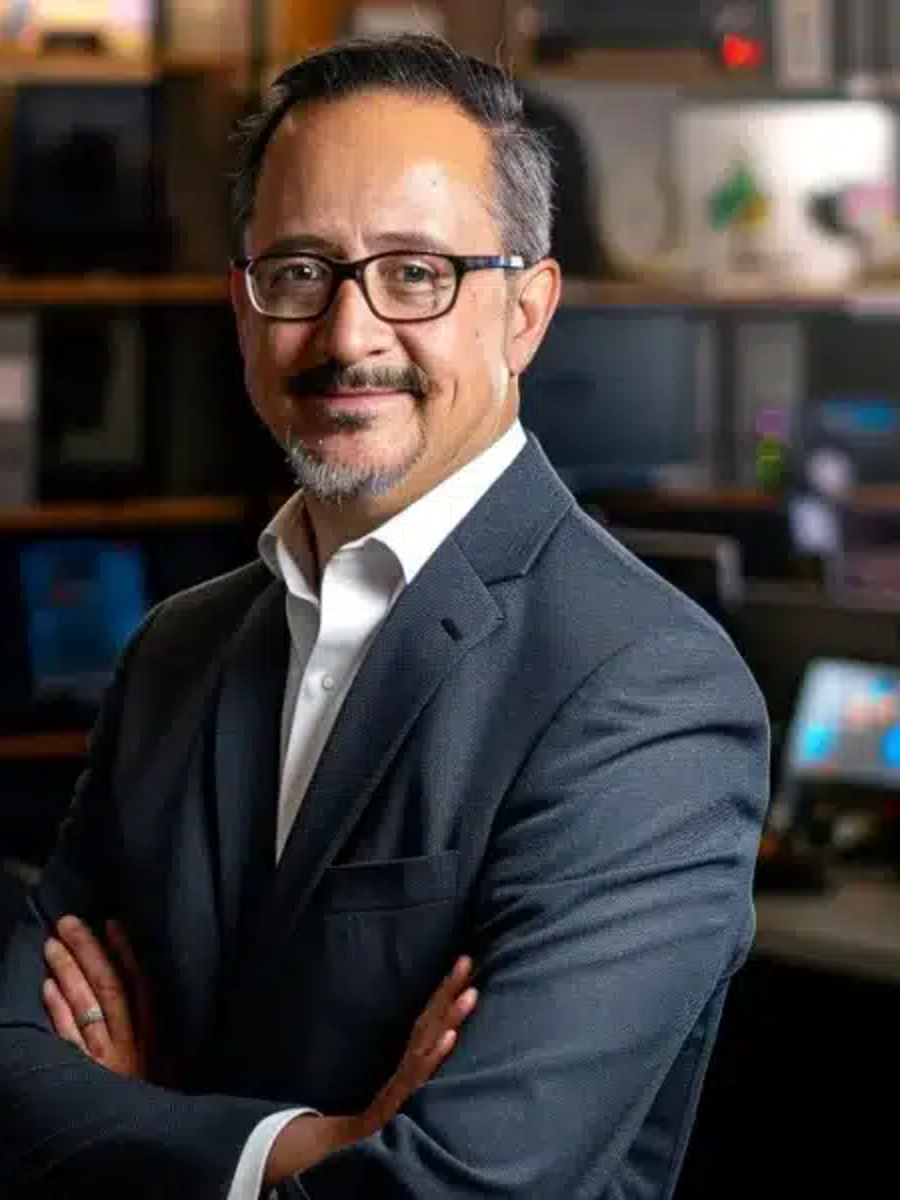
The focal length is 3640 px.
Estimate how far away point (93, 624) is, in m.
6.781
